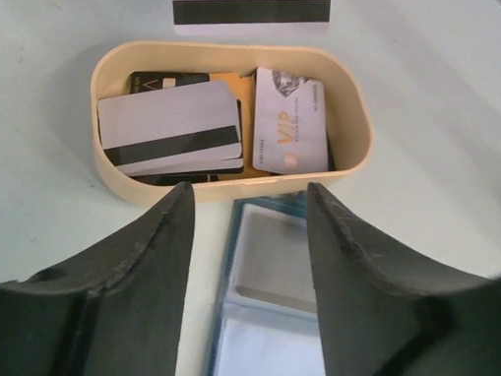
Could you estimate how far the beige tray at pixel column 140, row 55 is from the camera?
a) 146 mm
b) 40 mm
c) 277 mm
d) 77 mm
c)
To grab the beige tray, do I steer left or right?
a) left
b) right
a)
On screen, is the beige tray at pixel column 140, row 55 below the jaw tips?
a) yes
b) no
b)
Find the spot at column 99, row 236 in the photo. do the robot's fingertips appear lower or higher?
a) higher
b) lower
a)
